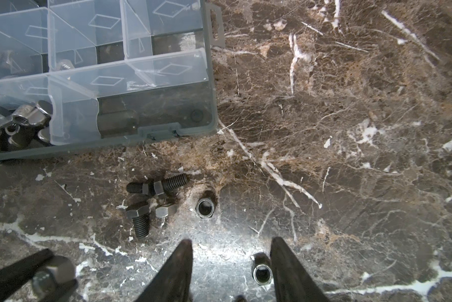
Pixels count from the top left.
**If the camera swivels sideways, in which direction, left or right, is the smoky-grey plastic organiser box at x=137, y=92 lost before it is ever centred?**
Right.

**Want the smoky-grey plastic organiser box at x=137, y=92 farther from the image centre? Push it from which side, right or left?**
Right.

**If the black screw at x=135, y=188 were pushed sideways toward the image's nearest edge, would it go right or left?**
Left.

**In the camera view, which side of the silver nut at x=164, y=211, left or right, faces away from the gripper?**
Left.

